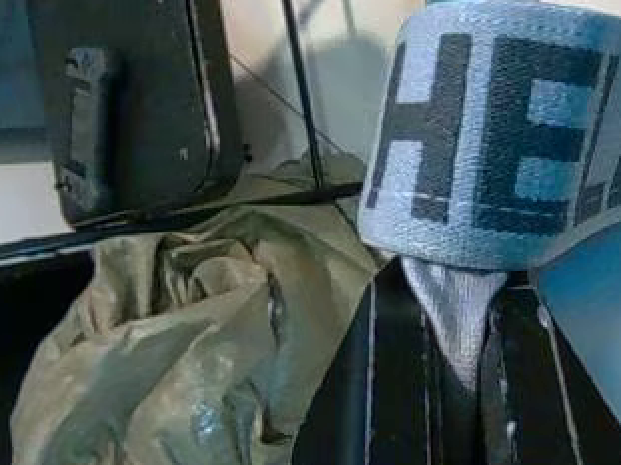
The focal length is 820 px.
Prompt: Let me know whether the surface at (100, 284) is farther from the camera than 40 cm. Answer yes or no.
Response: yes

Prompt: Let me know whether the surface at (86, 142) is farther from the camera than 150 cm. Answer yes or no.
Response: no

Prompt: Let me know whether the surface at (150, 288) is farther from the camera than 66 cm. Answer yes or no.
Response: yes

Prompt: Let me know whether the surface at (318, 294) is farther from the camera than 200 cm. Answer yes or no.
Response: no

Prompt: Let me know whether the surface at (290, 236) is farther from the camera than 200 cm. Answer yes or no.
Response: no

Prompt: Let me know whether the surface at (528, 58) is farther from the camera than 10 cm. Answer yes or no.
Response: no

Prompt: distance camera the surface at (146, 104)
Give it in cm. Round it. Digits only.
Response: 96

Prompt: What is the direct line distance between the surface at (290, 236) and the surface at (146, 104)? Give it in cm. Round it. Digits only.
Response: 24

